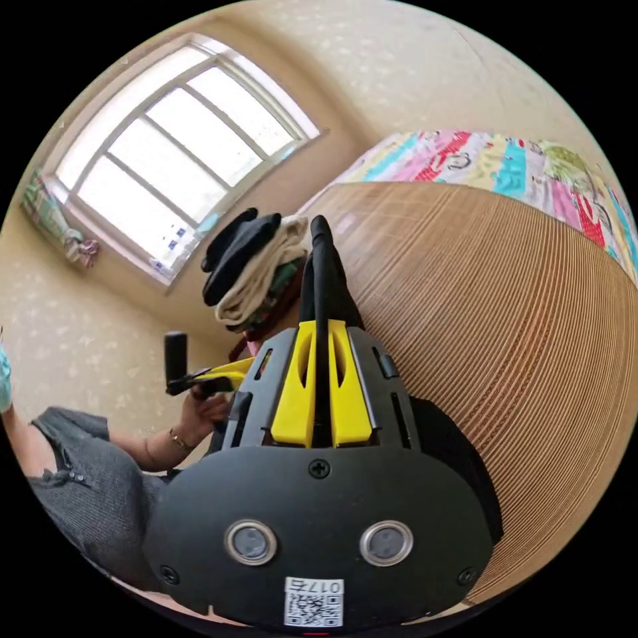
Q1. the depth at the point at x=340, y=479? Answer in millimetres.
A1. 41 millimetres

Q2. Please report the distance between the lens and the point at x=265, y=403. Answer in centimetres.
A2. 6.8 centimetres

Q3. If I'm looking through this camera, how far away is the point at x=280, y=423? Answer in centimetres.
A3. 6.2 centimetres

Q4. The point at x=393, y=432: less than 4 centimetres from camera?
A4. no

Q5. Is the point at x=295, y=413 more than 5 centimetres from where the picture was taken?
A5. yes

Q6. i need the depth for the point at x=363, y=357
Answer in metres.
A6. 0.087 metres

